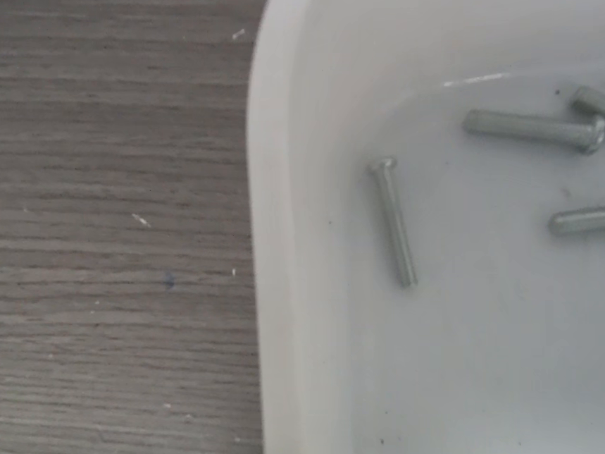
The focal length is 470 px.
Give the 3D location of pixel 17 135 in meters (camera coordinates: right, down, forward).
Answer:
(-0.084, -0.025, 0.144)

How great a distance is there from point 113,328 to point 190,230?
3.4 centimetres

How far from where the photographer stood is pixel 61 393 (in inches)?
5.19

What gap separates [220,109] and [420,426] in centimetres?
10.0

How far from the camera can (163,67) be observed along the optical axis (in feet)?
0.473

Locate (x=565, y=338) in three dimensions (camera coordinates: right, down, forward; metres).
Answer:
(0.069, 0.028, 0.122)

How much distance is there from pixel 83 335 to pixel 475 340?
0.109 metres

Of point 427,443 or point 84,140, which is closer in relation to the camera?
point 427,443

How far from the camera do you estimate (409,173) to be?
13.2 cm

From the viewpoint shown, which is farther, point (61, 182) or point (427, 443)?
point (61, 182)

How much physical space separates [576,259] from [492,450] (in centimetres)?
5.2

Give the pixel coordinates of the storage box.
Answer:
(274,216)

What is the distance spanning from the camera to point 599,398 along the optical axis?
0.392 ft

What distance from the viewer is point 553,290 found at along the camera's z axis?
12.4 cm

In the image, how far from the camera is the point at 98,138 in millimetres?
142

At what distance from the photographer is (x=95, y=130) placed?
5.61 inches

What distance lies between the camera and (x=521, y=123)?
13.0cm
